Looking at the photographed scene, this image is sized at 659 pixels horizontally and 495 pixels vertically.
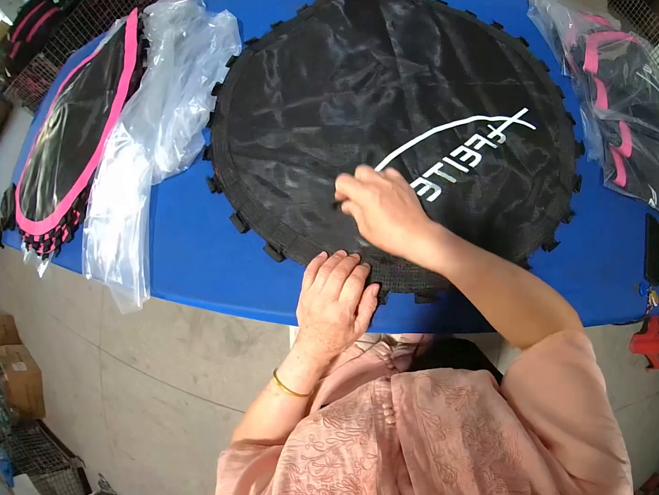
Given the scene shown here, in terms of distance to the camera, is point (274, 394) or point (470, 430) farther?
point (274, 394)

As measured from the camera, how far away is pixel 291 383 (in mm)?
366

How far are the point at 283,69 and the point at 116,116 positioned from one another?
39.1 centimetres

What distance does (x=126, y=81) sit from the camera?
442 millimetres

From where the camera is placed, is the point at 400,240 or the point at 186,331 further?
the point at 186,331

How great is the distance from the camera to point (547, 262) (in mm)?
346

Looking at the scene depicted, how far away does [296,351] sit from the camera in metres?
0.373

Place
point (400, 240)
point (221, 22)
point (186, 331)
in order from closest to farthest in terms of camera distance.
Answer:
1. point (400, 240)
2. point (221, 22)
3. point (186, 331)

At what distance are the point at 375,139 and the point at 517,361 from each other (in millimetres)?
388

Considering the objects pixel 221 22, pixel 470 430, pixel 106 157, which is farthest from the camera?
pixel 221 22

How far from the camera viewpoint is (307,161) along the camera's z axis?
43.2 centimetres

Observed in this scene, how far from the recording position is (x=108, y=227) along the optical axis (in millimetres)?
451

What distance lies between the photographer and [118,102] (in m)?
0.446

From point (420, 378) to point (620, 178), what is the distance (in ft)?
1.847

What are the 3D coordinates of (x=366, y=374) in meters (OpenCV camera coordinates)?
(0.052, 0.191, 0.397)

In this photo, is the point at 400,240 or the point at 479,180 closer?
the point at 400,240

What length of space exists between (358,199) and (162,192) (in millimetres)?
363

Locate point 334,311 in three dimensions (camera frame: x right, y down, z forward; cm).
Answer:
(0.6, 7.9, 34.8)

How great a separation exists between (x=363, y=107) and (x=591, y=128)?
52.0 cm

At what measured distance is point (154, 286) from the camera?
0.435m

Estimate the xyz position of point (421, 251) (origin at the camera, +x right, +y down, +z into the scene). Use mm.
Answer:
(106, 5, 318)

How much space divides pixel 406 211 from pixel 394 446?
0.260m

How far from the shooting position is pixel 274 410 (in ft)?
1.164
